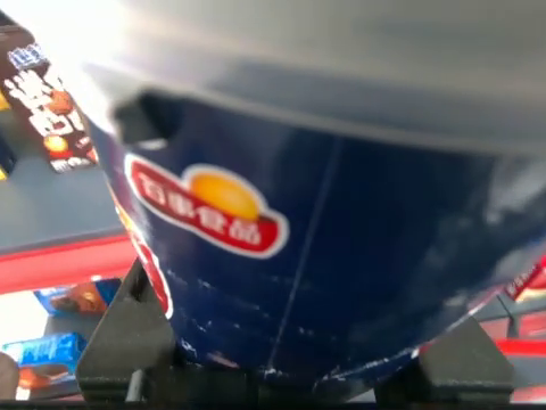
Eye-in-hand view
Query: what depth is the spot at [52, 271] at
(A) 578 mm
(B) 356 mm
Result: B
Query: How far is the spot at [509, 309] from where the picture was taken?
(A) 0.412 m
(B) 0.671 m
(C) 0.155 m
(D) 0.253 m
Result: B
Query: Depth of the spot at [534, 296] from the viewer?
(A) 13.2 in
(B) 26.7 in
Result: B
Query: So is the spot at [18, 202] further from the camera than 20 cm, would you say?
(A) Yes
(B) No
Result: A
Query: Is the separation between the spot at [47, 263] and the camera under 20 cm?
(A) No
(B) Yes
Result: A
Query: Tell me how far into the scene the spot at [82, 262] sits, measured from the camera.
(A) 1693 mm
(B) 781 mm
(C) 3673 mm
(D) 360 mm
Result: D
